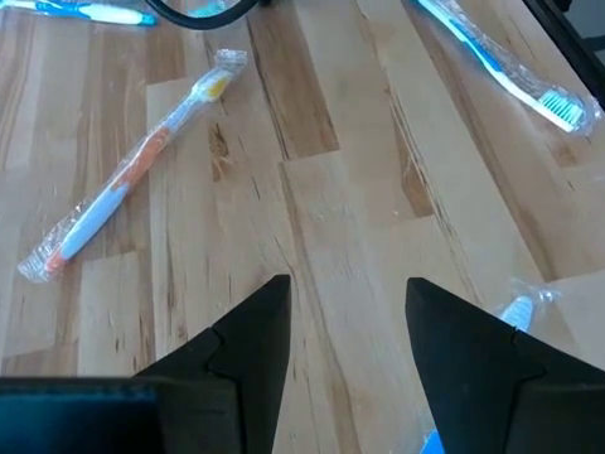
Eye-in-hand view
Input: what is distance of the orange-and-white wrapped brush at [126, 178] to the camera
In meters, please. Leave out the unit.
Output: 0.274
Input: the depth at the spot at [446, 120], in meters? Leave out the unit.
Output: 0.280
Input: For this image, determine the depth of the spot at [521, 39]. In meters, please. Leave out the unit.
Output: 0.310
